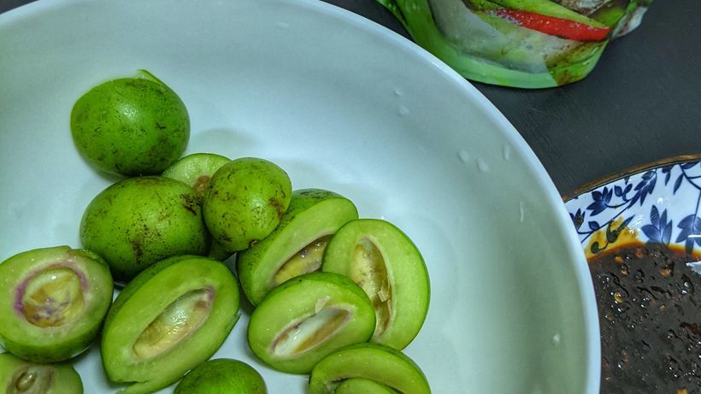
The z-distance from the camera to the sliced green mango seen at (384,276) is 36.8 cm.
Point (109,23) sits 37.5 cm from the camera.
Point (442,102) sits 38.5 cm from the camera.
The depth of point (172,323) is 34.7 cm.
The depth of point (243,223) is 35.0 cm.
A straight line from point (243,223) to the sliced green mango seen at (384,276) would be 4.7 cm long.
The distance separating point (442,102) and point (109,23) is roughly 10.6 cm.
